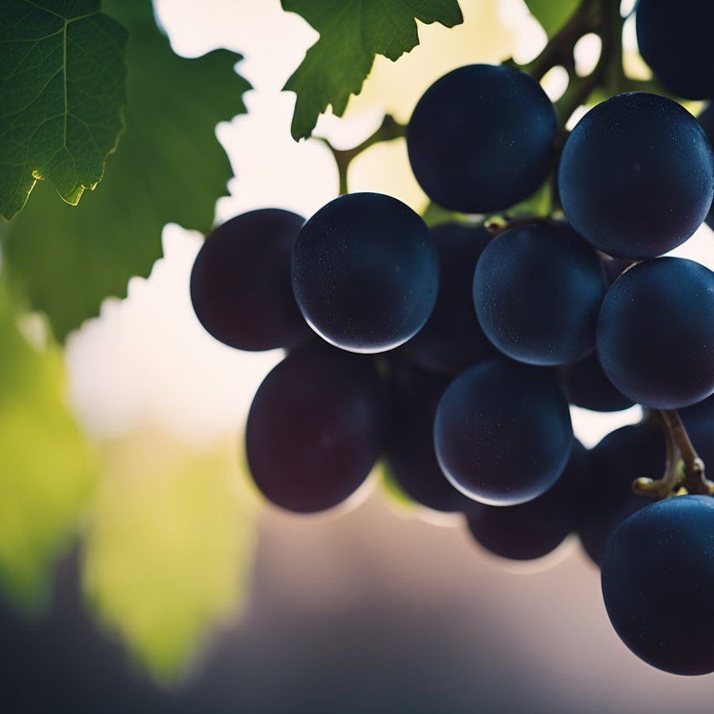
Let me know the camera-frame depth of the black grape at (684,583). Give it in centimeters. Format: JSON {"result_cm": 16.5}
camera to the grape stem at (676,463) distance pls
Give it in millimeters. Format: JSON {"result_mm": 181}
